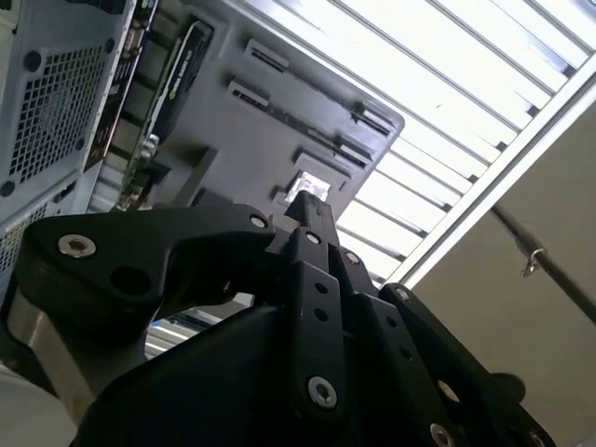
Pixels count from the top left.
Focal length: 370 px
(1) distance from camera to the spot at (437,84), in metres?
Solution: 0.330
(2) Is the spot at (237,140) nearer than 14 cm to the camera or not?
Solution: No.
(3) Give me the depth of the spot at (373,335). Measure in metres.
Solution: 0.085
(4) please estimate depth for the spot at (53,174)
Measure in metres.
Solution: 0.271
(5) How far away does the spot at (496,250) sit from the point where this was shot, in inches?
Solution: 53.7
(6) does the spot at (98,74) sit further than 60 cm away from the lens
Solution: No.
